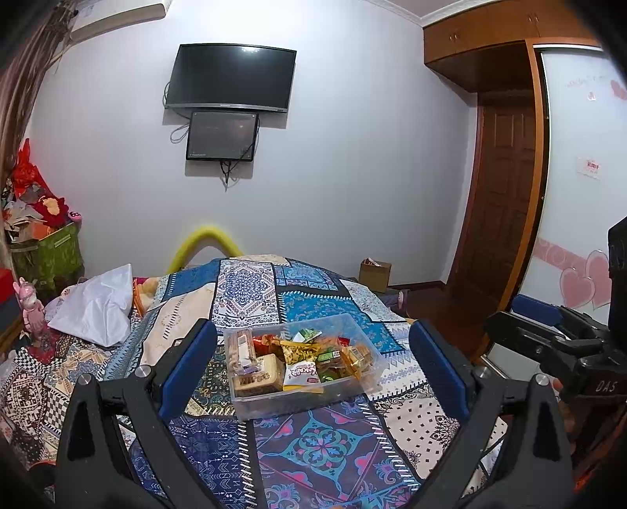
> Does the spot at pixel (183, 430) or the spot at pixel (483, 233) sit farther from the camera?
Seen from the camera, of the spot at pixel (183, 430) and the spot at pixel (483, 233) the further one is the spot at pixel (483, 233).
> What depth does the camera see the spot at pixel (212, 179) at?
In this image, the depth of the spot at pixel (212, 179) is roughly 129 cm.
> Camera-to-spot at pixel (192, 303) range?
In this image, the depth of the spot at pixel (192, 303) is roughly 56 cm.
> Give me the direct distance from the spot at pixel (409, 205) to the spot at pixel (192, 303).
A string stretched from the spot at pixel (409, 205) to the spot at pixel (192, 303) would measure 172 cm.
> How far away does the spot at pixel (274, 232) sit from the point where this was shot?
The distance from the camera to the spot at pixel (274, 232) is 153 cm.
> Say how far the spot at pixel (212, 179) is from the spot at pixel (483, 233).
The straight-line distance between the spot at pixel (212, 179) and the spot at pixel (483, 233) is 217 cm.
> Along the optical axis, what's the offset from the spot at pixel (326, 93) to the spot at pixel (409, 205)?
With the spot at pixel (326, 93) set to zero depth, the spot at pixel (409, 205) sits at 49 cm.
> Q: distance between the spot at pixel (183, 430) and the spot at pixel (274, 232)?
As the crow flies, the spot at pixel (183, 430) to the spot at pixel (274, 232) is 135 cm.
